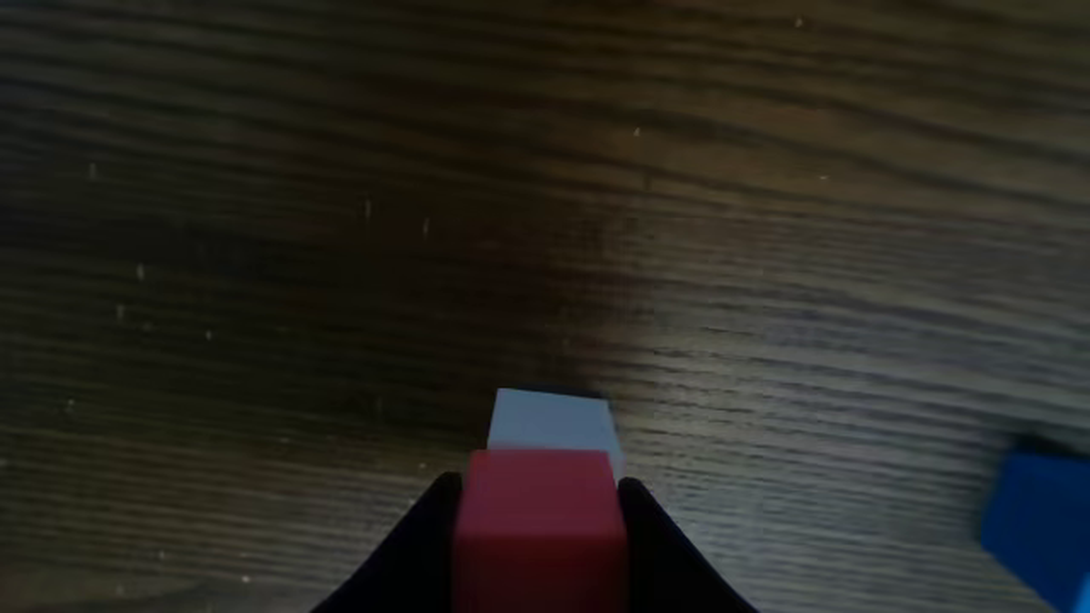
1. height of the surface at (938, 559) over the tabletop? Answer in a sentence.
It's 0.0 inches up.
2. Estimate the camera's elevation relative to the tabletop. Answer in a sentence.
It's 4.8 inches up.
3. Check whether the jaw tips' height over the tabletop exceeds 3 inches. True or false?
False
